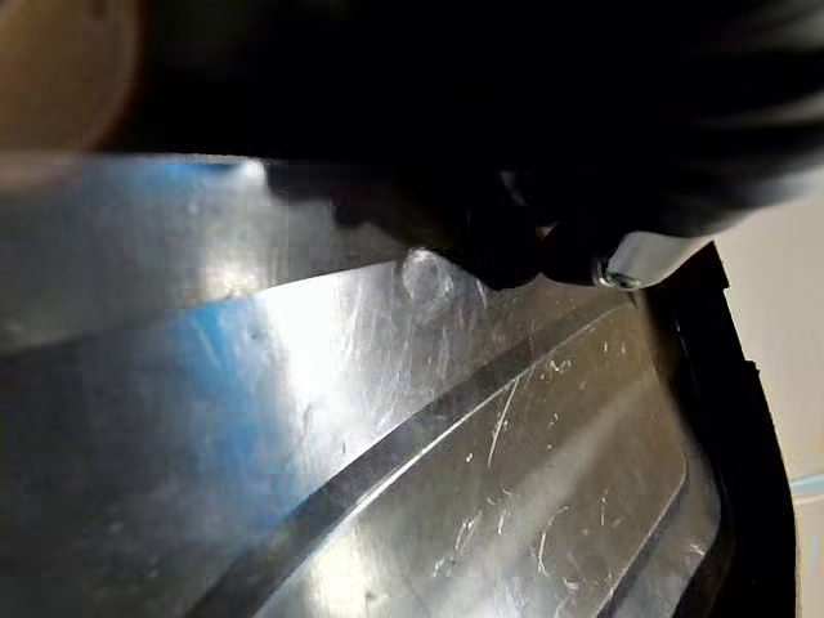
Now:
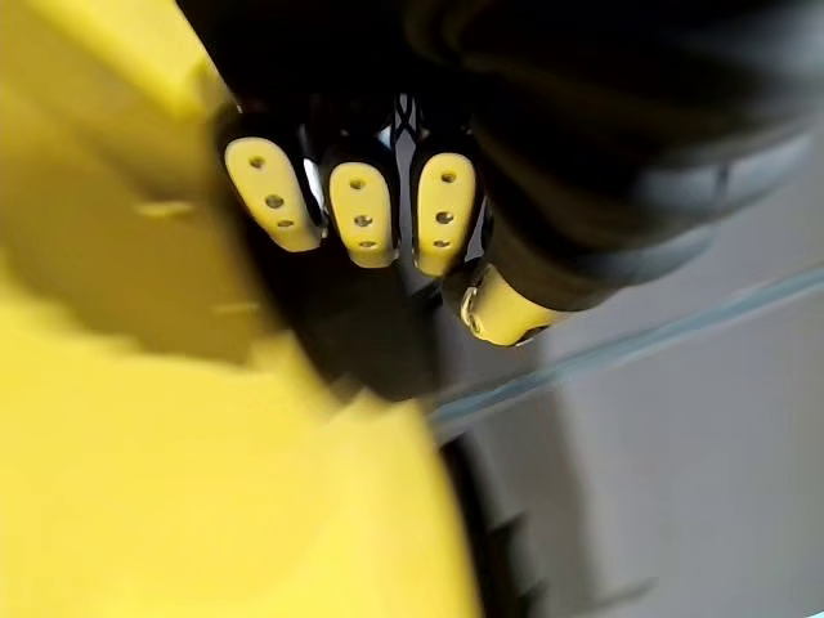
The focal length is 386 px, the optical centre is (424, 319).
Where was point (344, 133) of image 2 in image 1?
moved
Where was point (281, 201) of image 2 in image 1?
moved
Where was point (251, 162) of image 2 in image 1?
moved
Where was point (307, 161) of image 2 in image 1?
moved
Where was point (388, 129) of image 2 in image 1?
moved
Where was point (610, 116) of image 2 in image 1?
on the gripper
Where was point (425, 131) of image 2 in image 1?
moved
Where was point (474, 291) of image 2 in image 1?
on the gripper
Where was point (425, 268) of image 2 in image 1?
moved
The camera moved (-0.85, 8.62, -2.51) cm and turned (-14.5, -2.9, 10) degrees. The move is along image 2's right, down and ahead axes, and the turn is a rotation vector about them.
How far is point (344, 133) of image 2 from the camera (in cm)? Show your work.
In image 1: it moved, so can't triangulate
Depth by eye ≈ 8.7 cm
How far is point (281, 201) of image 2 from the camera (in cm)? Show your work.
In image 1: it moved, so can't triangulate
Depth by eye ≈ 10.1 cm
